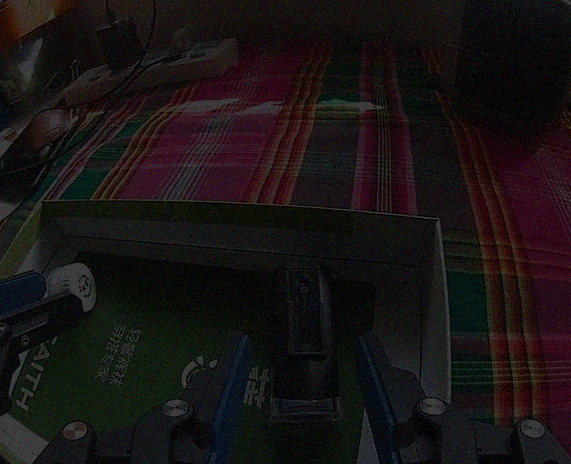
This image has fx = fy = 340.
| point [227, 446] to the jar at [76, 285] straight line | 128 millimetres. |
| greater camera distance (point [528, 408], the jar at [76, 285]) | The jar at [76, 285]. |
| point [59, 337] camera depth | 156 millimetres. |
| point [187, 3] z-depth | 430 millimetres. |
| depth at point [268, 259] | 171 millimetres. |
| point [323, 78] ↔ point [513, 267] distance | 256 millimetres. |
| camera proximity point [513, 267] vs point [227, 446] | Point [227, 446]. |
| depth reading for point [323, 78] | 323 millimetres. |
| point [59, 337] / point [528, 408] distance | 241 millimetres. |
